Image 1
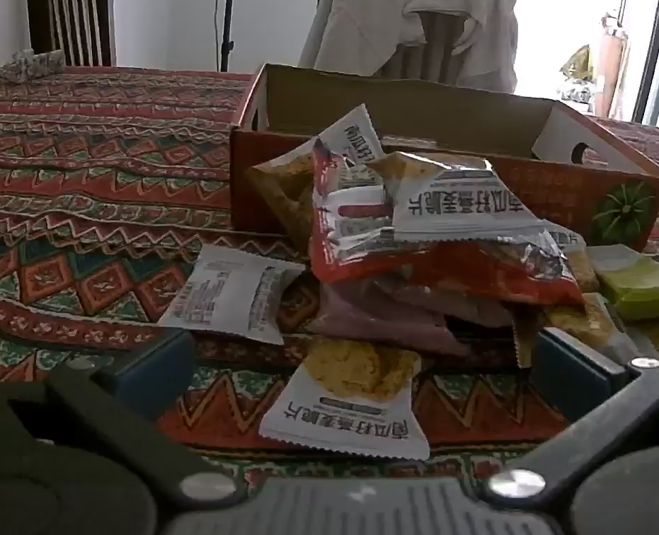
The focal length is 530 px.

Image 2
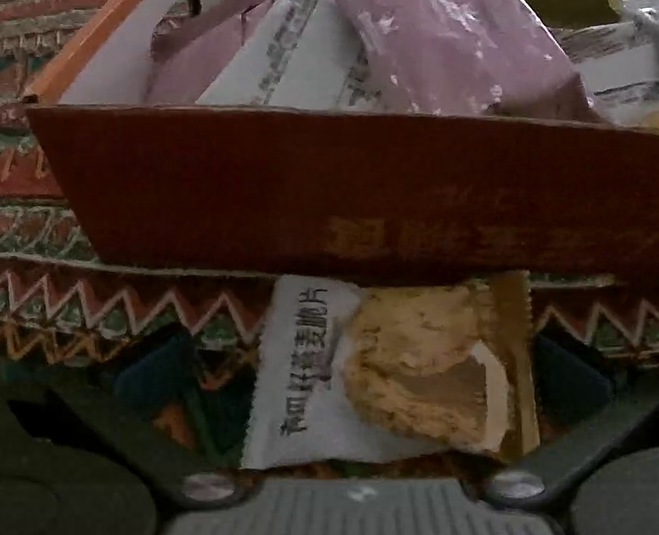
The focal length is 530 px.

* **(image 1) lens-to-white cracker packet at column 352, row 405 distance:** 21.4 cm
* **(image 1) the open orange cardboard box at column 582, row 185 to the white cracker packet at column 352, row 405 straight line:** 23.9 cm
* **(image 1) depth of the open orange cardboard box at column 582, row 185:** 34.0 cm
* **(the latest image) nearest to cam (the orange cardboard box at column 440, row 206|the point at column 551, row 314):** the orange cardboard box at column 440, row 206
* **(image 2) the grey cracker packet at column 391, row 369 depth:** 13.7 cm
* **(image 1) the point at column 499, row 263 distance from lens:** 24.3 cm
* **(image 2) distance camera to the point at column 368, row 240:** 15.6 cm
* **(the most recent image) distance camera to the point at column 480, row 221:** 14.5 cm
